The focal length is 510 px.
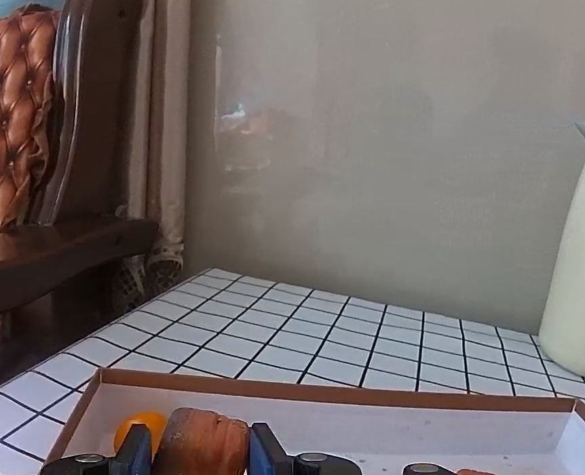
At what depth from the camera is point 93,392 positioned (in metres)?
0.258

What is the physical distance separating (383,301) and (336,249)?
3.61 inches

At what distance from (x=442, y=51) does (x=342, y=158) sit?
0.194 m

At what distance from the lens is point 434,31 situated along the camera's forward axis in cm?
59.0

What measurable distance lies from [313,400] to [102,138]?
1.472 feet

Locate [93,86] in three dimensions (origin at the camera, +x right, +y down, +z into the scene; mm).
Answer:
(-229, -189, 560)

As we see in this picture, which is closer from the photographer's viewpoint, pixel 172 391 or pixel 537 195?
pixel 172 391

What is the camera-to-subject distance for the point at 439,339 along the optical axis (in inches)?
20.71

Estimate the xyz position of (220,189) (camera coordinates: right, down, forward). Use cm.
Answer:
(-9.7, -6.7, 69.7)

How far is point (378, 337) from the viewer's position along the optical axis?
1.671 feet

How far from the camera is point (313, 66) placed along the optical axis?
2.095 ft

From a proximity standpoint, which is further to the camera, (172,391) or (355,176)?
(355,176)

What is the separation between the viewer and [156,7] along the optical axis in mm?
627

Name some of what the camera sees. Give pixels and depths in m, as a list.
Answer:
- brown ridged fruit (204, 464): 0.121 m

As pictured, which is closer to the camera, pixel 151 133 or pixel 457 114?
pixel 457 114

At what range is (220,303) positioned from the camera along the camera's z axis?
54.9 cm

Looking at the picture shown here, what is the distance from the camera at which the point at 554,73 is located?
0.555 meters

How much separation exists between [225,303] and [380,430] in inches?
11.46
